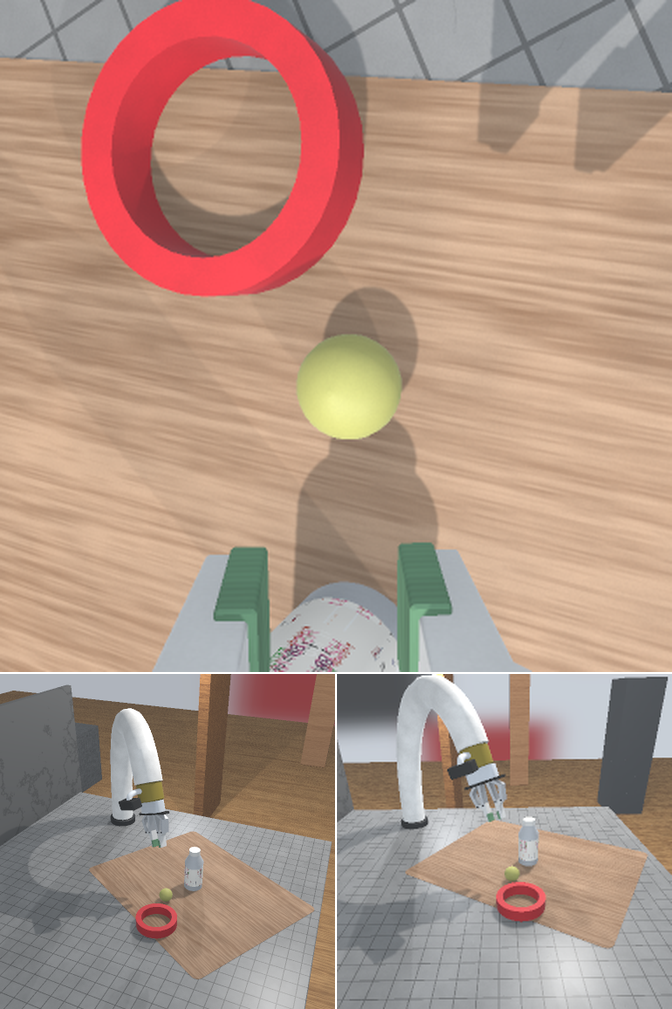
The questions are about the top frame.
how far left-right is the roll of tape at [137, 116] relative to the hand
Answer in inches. Should be 2.8 in left.
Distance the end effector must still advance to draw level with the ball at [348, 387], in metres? Still 0.117 m.
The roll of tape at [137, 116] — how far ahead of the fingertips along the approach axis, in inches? 7.2 in or so.
